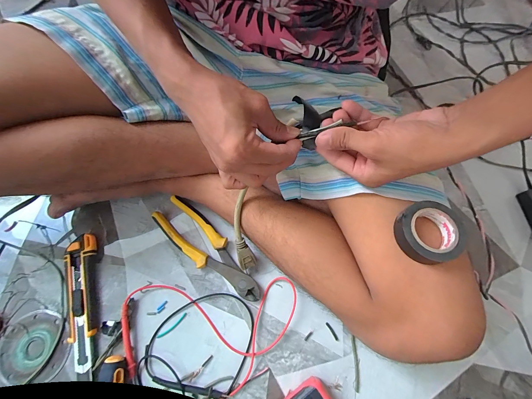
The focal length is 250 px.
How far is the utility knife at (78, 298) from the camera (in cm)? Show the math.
Edge pixels: (80, 235), (80, 380)
True size across the line of sight ≈ 20.0 cm
Apparent size = 380 − 235 = 145 px
Distance = focal length × true size ÷ apparent size = 250 × 20.0 ÷ 145 = 34.5 cm
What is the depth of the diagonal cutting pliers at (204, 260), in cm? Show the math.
Edge pixels: (171, 201), (260, 293)
True size across the line of sight ≈ 18.9 cm
Apparent size = √((260 − 171)² + (293 − 201)²) = 128 px
Distance = focal length × true size ÷ apparent size = 250 × 18.9 ÷ 128 = 36.9 cm
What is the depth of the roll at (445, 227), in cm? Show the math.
Edge pixels: (393, 232), (465, 232)
True size across the line of sight ≈ 7.0 cm
Apparent size = 465 − 393 = 72 px
Distance = focal length × true size ÷ apparent size = 250 × 7.0 ÷ 72 = 24.3 cm
